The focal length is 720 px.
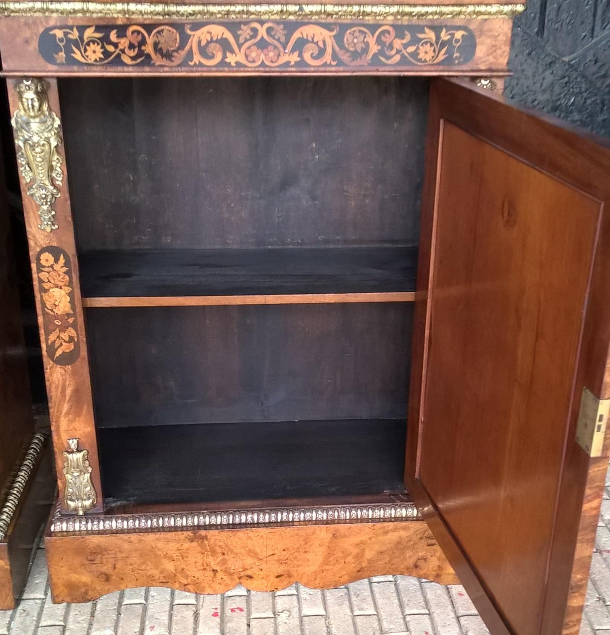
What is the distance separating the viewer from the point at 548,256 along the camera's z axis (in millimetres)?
902

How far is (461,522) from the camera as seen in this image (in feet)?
4.08

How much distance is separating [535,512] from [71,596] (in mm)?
1044

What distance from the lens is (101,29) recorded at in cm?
116

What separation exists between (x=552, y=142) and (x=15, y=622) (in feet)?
4.53

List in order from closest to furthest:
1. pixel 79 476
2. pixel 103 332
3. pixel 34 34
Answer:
pixel 34 34, pixel 79 476, pixel 103 332

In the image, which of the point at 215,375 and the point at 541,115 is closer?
the point at 541,115

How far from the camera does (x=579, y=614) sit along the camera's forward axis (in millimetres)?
911

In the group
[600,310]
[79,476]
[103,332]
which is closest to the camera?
[600,310]

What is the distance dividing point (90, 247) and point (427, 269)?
827 millimetres

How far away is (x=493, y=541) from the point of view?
1115 millimetres

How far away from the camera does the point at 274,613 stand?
1.53 meters

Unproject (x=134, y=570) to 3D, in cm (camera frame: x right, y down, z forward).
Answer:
(-37, 54, 154)

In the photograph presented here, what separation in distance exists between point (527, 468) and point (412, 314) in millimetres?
898

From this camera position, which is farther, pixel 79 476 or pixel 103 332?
pixel 103 332

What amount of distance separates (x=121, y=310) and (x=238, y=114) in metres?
0.56

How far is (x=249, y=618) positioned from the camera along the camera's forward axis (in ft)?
4.98

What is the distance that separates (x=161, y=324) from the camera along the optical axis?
5.99ft

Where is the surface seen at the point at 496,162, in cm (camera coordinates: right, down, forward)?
(28, -22, 103)

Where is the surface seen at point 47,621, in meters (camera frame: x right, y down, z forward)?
(-0.54, 0.63, 1.49)

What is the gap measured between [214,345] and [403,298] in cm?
60

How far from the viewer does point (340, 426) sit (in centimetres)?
188

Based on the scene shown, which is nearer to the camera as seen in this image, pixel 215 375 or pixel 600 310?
pixel 600 310
